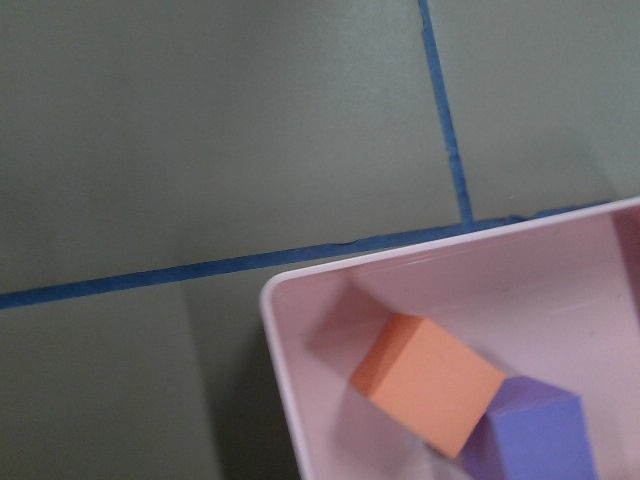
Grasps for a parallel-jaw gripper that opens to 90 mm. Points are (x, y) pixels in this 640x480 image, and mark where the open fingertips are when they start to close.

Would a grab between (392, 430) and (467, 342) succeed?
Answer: Yes

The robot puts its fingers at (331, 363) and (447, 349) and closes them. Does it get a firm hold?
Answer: No

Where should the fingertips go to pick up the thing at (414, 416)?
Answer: [[398, 440], [438, 316]]

